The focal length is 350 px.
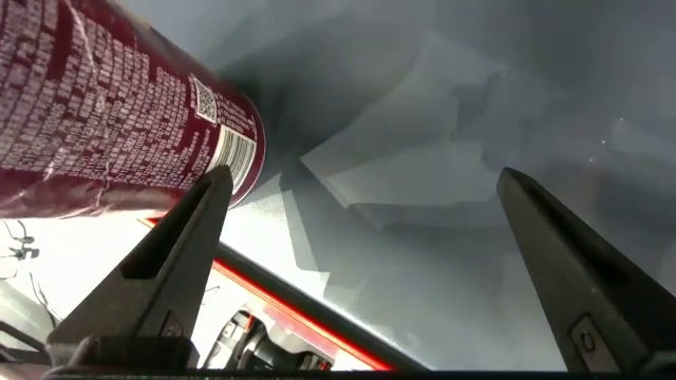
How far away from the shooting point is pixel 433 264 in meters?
0.15

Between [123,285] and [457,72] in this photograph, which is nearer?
[123,285]

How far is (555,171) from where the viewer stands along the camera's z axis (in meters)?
0.15

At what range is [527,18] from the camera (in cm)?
15.4

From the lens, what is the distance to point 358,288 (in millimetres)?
152

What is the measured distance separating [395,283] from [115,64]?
0.410 feet

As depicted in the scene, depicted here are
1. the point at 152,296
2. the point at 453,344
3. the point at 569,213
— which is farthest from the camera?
the point at 453,344

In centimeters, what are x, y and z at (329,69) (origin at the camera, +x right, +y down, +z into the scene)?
(-0.3, -5.7, 16.3)

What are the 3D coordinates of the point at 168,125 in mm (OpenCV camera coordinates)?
(-44, -17, 91)

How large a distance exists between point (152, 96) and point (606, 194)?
0.17m

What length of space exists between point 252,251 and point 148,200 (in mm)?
70

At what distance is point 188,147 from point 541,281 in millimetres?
108

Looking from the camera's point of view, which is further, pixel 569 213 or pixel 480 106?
pixel 480 106

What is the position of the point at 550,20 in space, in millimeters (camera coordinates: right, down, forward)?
(95, -75, 152)

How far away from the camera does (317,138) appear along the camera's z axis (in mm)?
160

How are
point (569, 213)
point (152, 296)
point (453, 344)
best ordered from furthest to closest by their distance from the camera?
point (453, 344) → point (569, 213) → point (152, 296)

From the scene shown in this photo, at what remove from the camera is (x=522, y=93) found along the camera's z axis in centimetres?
15.1

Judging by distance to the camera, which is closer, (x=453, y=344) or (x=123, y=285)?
(x=123, y=285)

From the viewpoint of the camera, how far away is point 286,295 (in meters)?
0.16

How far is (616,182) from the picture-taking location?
143mm

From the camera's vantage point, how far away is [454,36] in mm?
157

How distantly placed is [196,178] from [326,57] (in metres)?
0.09

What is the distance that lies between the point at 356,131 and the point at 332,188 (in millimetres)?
28
